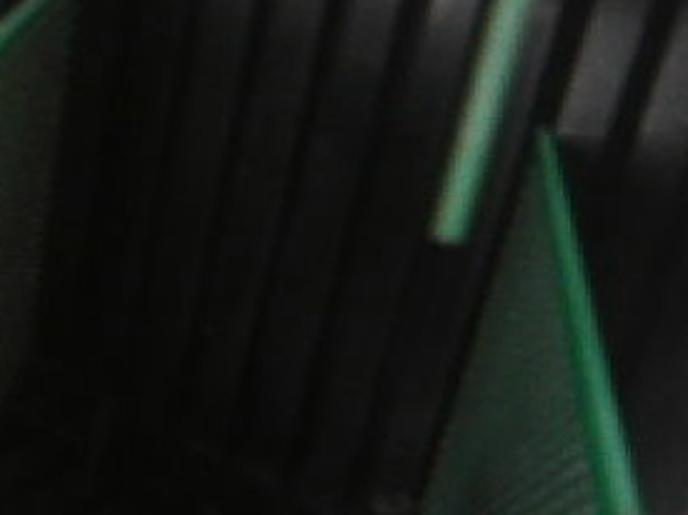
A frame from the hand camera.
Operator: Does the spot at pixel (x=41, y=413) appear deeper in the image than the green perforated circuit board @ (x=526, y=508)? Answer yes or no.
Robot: Yes.
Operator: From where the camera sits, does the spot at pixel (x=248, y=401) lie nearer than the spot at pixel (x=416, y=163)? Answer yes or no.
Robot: No.
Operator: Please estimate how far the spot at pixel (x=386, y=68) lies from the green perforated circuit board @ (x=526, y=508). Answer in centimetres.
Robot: ~7.3 cm.
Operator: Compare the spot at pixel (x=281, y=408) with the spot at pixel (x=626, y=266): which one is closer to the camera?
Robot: The spot at pixel (x=626, y=266).
